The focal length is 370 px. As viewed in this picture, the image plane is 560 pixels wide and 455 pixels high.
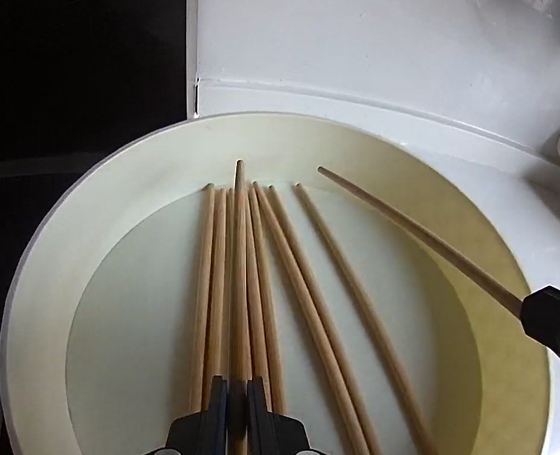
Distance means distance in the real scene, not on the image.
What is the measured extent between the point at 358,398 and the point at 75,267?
6.84 inches

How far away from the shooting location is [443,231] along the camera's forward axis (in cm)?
24.5

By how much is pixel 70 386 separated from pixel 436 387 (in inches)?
8.36

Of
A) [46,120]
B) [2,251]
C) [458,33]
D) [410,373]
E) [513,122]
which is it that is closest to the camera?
[410,373]

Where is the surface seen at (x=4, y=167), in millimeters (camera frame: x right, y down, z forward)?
(-252, -70, 274)

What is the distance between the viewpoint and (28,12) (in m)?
0.18

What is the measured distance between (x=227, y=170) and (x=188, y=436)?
198mm

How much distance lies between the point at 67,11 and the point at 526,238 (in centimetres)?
47.0

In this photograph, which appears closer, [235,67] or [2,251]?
[2,251]

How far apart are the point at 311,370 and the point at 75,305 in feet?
0.46

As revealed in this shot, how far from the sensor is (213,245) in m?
0.23

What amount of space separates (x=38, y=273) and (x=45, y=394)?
5.9cm

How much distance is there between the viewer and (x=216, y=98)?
345 mm

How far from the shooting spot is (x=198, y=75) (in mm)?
332

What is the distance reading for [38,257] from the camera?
0.15m

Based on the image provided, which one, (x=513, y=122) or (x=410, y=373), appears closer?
(x=410, y=373)

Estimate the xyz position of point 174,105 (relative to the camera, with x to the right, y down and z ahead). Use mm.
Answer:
(-78, -97, 266)

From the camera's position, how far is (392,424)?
0.579 ft

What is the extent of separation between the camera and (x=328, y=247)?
0.25 m

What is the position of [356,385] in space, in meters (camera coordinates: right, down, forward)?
(0.044, 0.084, 0.186)

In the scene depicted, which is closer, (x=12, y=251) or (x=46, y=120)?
(x=12, y=251)

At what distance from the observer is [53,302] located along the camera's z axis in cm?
16.1

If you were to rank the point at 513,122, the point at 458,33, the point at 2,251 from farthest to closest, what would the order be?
the point at 513,122
the point at 458,33
the point at 2,251
